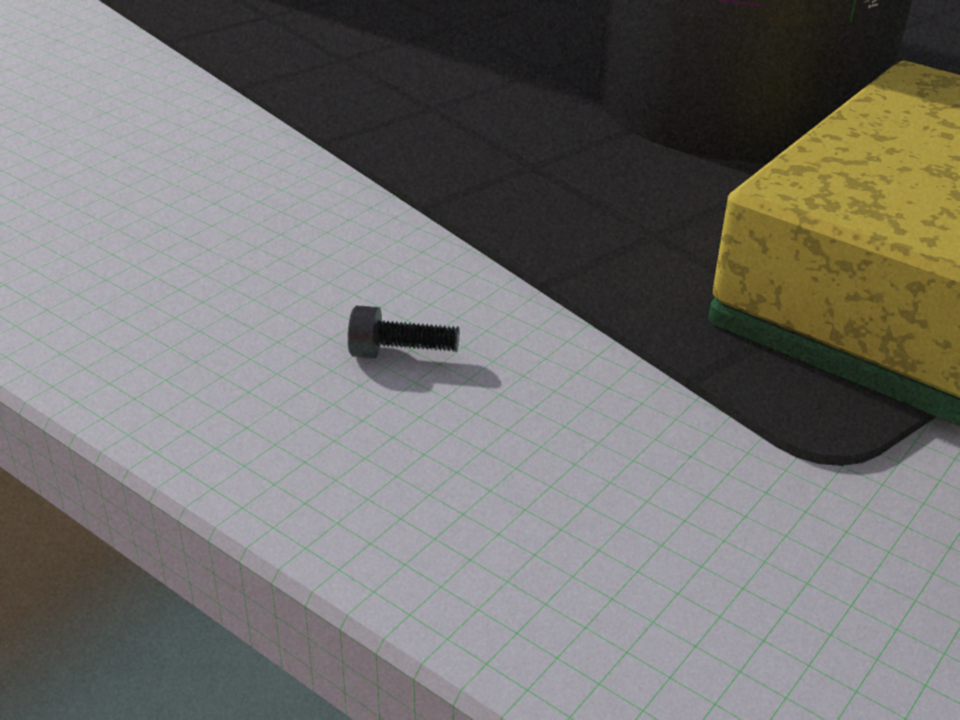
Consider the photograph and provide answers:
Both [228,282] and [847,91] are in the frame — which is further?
[847,91]

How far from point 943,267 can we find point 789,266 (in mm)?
32

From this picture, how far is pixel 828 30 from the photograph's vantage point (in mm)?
315

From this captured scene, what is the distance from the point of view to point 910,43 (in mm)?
411

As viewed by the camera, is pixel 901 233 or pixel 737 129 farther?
pixel 737 129

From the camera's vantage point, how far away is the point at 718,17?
31.5cm

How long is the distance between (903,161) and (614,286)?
7.0 centimetres

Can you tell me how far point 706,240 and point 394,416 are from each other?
102mm

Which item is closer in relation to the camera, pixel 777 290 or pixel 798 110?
pixel 777 290

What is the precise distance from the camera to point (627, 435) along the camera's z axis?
24.4 cm

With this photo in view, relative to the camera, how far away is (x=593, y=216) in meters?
0.311

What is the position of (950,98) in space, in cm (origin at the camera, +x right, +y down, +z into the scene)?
(11.5, -6.4, 29.2)

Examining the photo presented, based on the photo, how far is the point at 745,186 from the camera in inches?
9.98

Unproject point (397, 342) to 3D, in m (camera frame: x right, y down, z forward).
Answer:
(-0.018, -0.004, 0.260)

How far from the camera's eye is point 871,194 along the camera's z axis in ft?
0.826

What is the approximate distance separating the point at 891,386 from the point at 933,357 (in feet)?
0.040

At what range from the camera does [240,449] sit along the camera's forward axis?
0.782 ft
